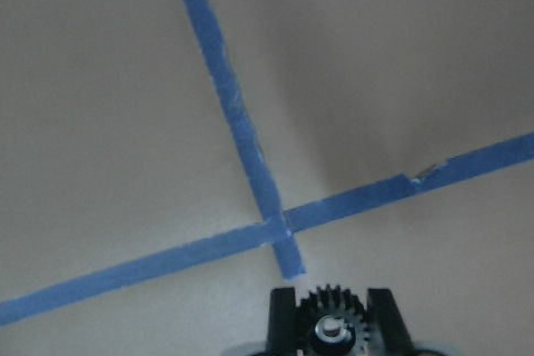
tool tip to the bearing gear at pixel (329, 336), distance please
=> Approximately 0.7 centimeters.
